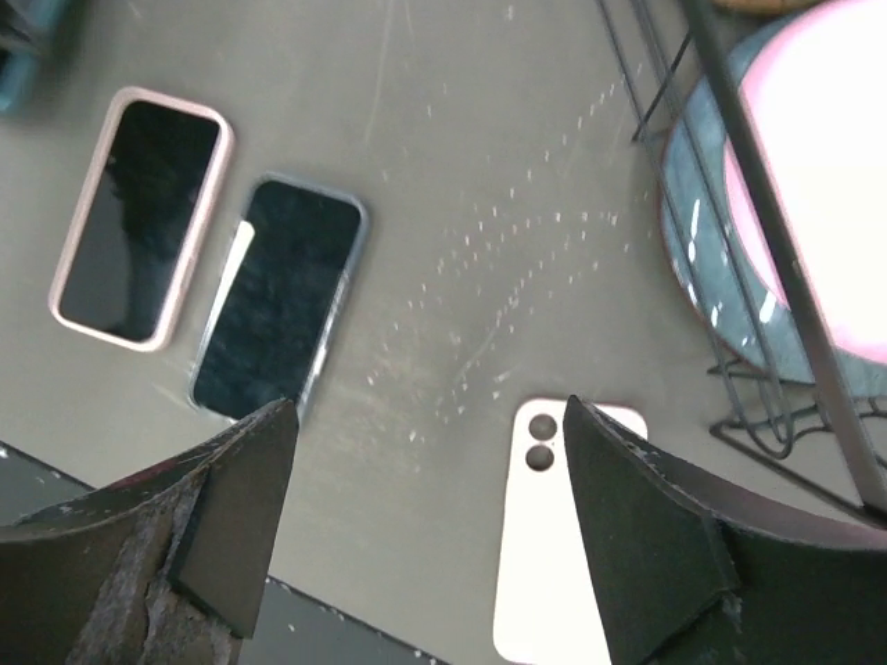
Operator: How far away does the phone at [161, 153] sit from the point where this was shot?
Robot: 32.9 centimeters
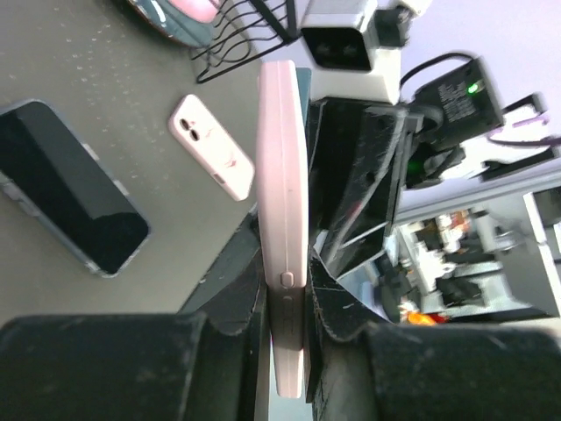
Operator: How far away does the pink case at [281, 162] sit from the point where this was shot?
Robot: 7.8 centimeters
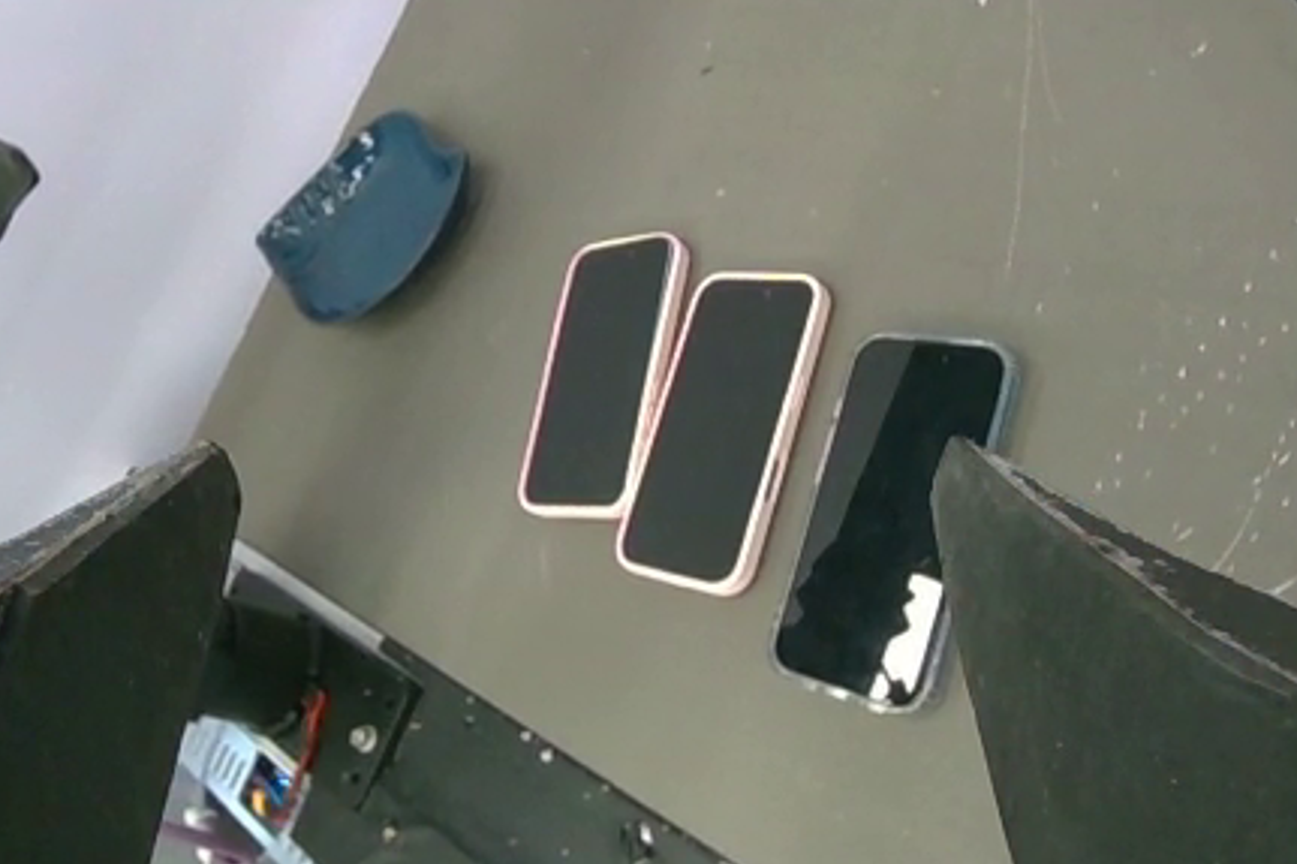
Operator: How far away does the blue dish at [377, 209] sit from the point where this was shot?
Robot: 80.0 centimeters
